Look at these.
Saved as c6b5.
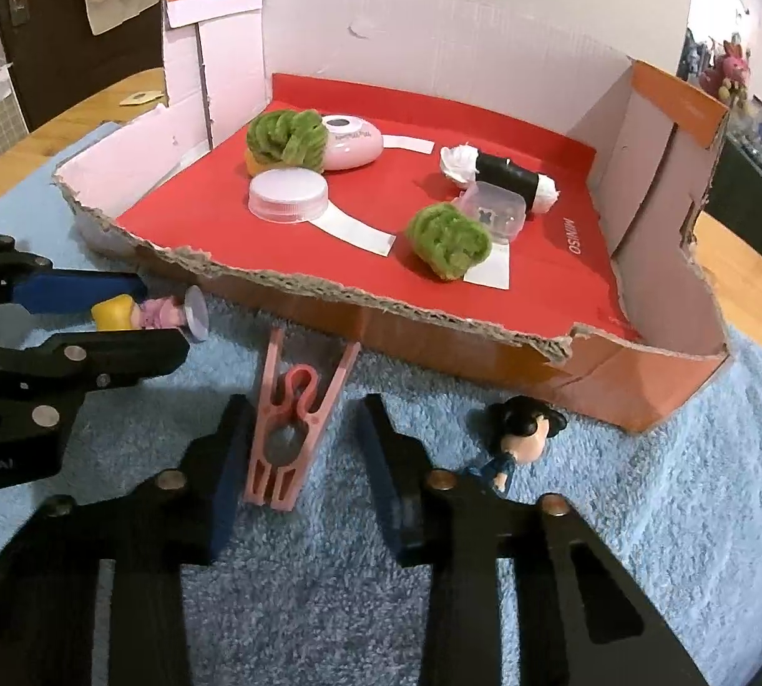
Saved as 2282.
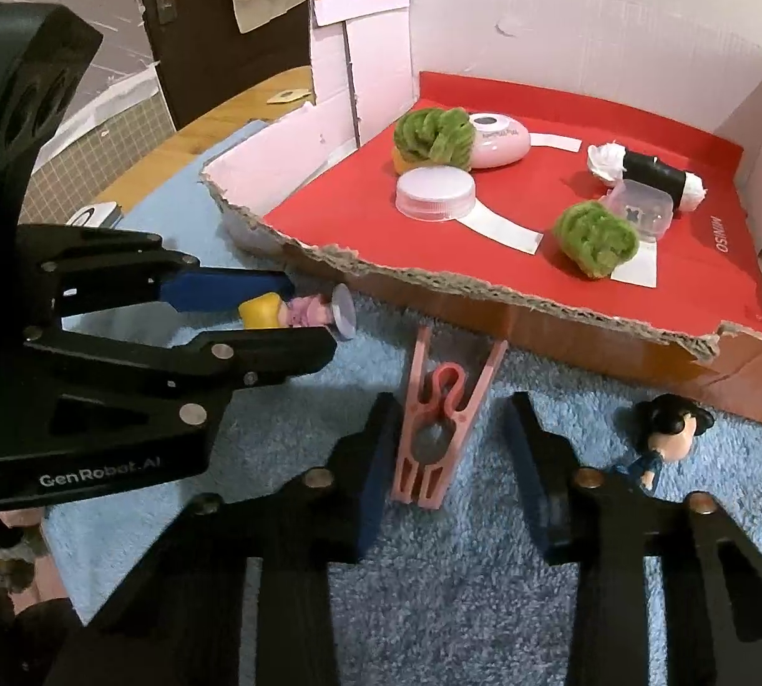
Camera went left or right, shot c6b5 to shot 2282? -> Left.
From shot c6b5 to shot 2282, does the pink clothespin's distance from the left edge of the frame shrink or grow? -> Grow.
